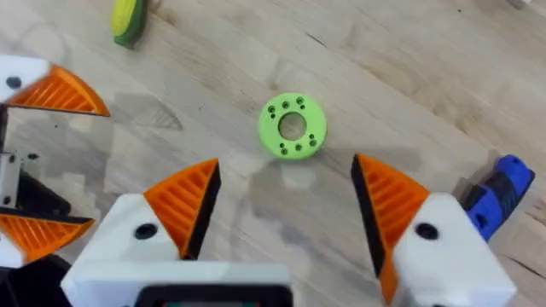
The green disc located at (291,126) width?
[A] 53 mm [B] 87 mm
B
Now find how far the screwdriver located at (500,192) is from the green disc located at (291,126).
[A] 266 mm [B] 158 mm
A
